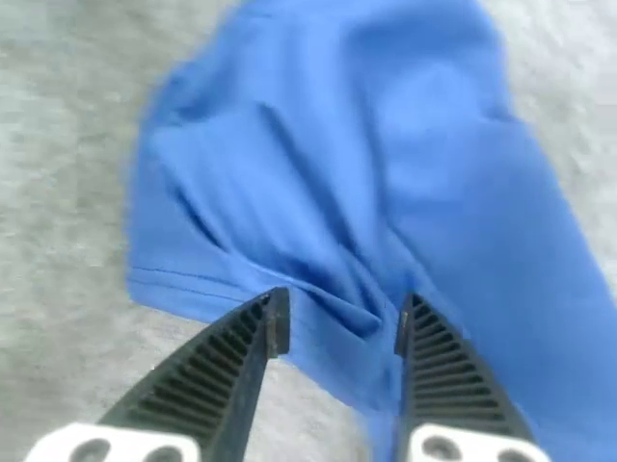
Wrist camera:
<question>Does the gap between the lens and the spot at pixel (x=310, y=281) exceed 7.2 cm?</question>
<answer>Yes.</answer>
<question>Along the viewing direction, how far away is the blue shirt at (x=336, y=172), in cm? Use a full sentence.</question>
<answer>From the viewpoint of this photo, the blue shirt at (x=336, y=172) is 16.3 cm away.</answer>
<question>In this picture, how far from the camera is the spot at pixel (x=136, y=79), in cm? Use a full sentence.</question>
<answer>Along the camera's viewing axis, the spot at pixel (x=136, y=79) is 16.2 cm out.</answer>
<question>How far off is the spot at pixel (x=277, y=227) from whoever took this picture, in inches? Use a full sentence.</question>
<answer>Along the camera's viewing axis, the spot at pixel (x=277, y=227) is 6.6 in out.</answer>
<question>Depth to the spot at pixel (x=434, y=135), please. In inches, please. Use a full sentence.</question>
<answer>Along the camera's viewing axis, the spot at pixel (x=434, y=135) is 6.8 in out.</answer>
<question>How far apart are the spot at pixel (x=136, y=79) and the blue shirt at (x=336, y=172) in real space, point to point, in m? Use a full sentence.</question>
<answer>The blue shirt at (x=336, y=172) lies at a distance from the spot at pixel (x=136, y=79) of about 0.082 m.</answer>
